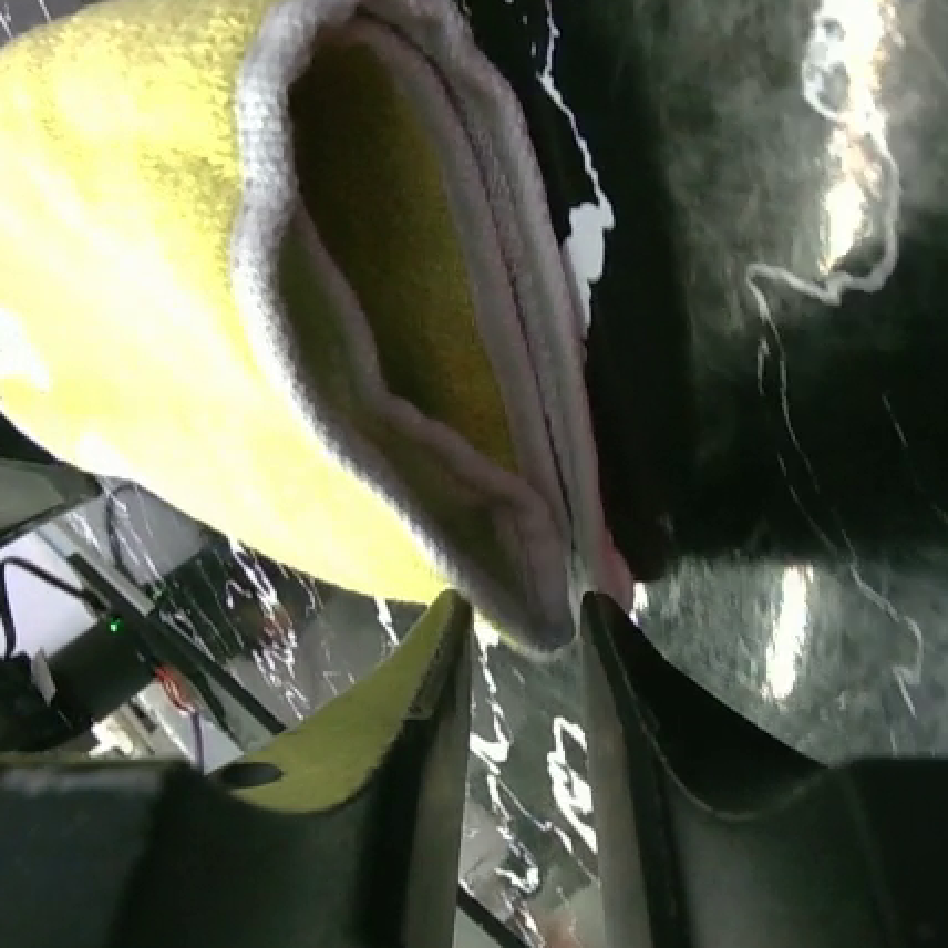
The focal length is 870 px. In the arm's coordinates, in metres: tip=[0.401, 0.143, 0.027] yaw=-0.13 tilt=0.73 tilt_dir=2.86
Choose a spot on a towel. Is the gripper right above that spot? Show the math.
Towel: pixel (224, 229)
Spot straight below the gripper: (594, 545)
Error right in the image ≈ -0.038 m
Error up in the image ≈ 0.064 m
Image right, in the arm's axes = (cos(yaw), sin(yaw)) = (cos(-0.13), sin(-0.13)) = (0.992, -0.130)
Image up, in the arm's axes = (-sin(yaw), cos(yaw)) = (0.130, 0.992)
Move = error right * image right + error up * image up = -0.038 * (0.992, -0.130) + 0.064 * (0.130, 0.992) = (-0.029, 0.068) m
New position = tip + move = (0.401, 0.143) + (-0.029, 0.068) = (0.372, 0.211) m
Length of the move = sqrt((-0.029)^2 + 0.068^2) = 0.074 m
Lined up (within 0.02 m)? 0.074 >= 0.02, so no
